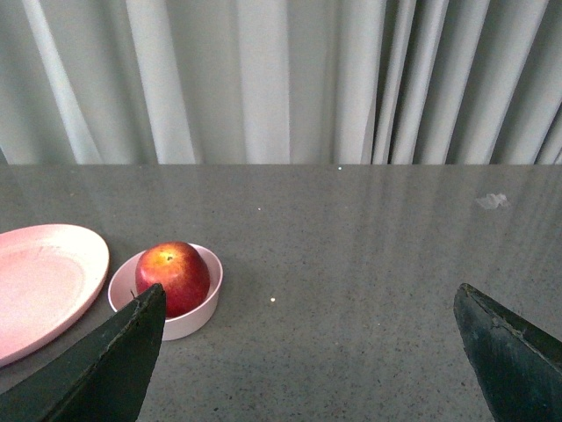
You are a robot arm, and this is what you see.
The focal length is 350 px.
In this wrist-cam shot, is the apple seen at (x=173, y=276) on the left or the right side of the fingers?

left

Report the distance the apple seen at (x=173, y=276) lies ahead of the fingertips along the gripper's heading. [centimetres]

around 19.2 cm

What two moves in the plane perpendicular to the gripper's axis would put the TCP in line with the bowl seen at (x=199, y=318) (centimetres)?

left by 9.3 cm, then down by 20.4 cm

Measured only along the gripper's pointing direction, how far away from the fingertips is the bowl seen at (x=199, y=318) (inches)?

around 7.2 in

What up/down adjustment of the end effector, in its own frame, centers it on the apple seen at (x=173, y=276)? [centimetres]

down by 15.5 cm

